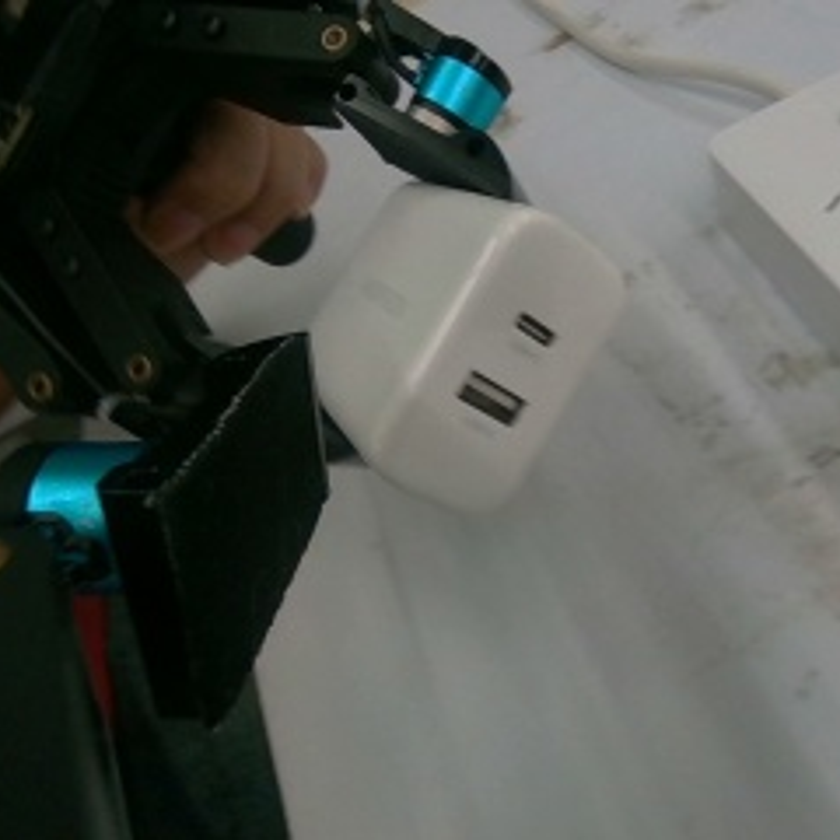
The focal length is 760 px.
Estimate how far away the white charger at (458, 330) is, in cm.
12.1
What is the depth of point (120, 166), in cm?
16.3
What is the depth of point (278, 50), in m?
0.137
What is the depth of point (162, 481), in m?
0.072
